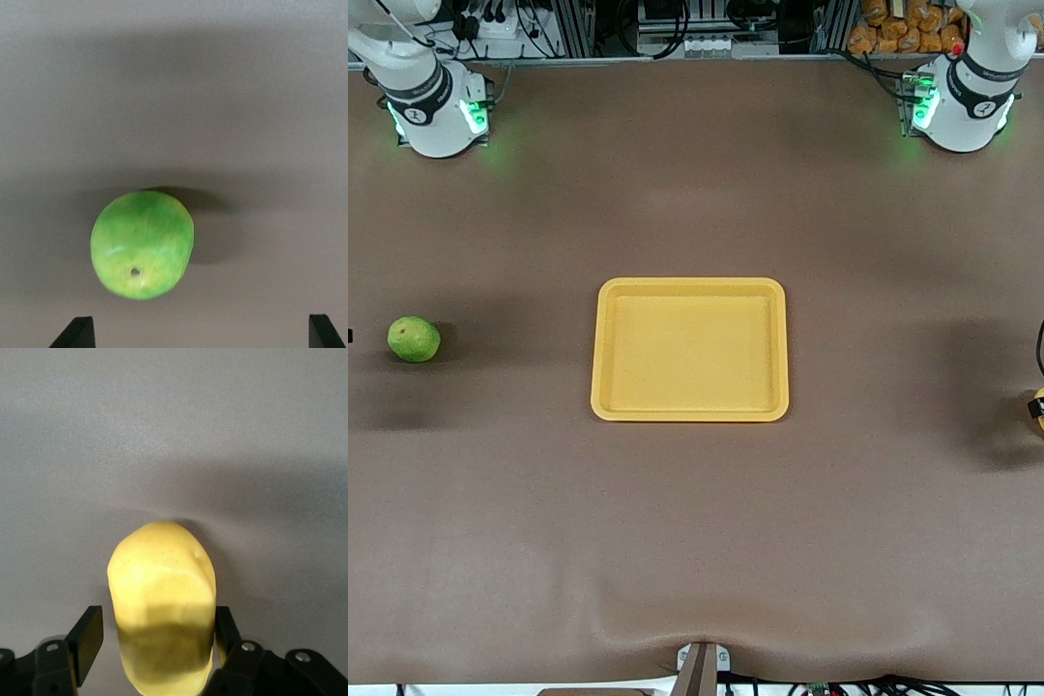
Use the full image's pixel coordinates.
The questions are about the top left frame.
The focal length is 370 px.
Q1. right shift needed to reach the apple at pixel x=142, y=243? Yes or no?
A1. No

